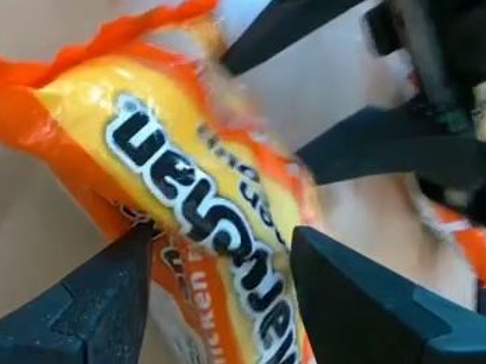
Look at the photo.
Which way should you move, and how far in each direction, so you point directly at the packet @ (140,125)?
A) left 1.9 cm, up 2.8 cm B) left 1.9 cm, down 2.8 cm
A
